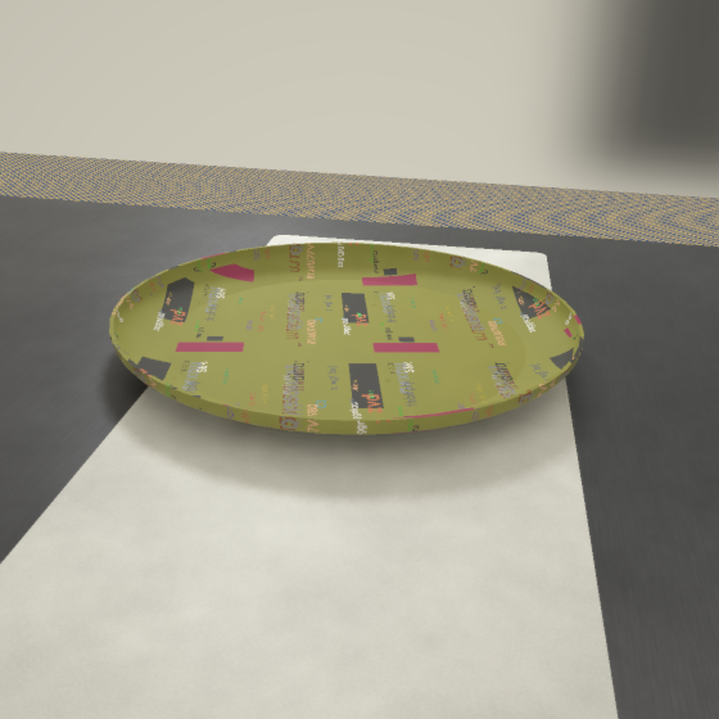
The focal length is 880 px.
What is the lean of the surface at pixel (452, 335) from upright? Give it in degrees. 90
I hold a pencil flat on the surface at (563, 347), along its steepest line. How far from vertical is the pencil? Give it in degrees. 61
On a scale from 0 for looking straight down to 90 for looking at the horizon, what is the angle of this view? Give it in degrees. 65
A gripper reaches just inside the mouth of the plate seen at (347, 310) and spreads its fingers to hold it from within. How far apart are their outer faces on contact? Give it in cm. 24
